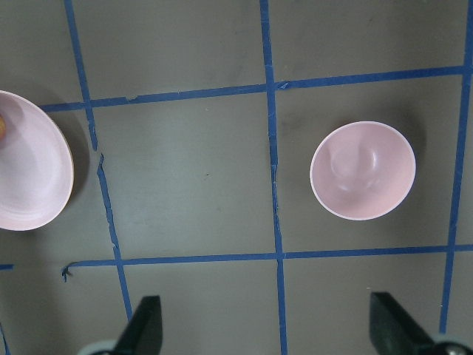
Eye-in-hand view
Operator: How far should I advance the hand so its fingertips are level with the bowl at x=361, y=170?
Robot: 29.4 cm
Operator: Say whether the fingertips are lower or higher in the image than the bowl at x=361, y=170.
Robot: Lower
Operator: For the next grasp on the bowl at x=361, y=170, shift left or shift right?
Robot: Right
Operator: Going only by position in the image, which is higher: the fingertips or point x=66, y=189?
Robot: Point x=66, y=189
